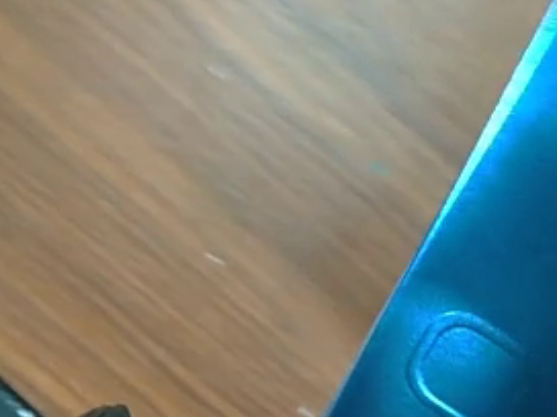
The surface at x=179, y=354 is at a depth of 232 mm.
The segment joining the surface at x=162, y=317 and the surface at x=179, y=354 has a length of 12 mm.
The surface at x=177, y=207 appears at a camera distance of 221 mm.
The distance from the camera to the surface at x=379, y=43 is 187 mm.
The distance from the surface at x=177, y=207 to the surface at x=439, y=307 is 101 mm.
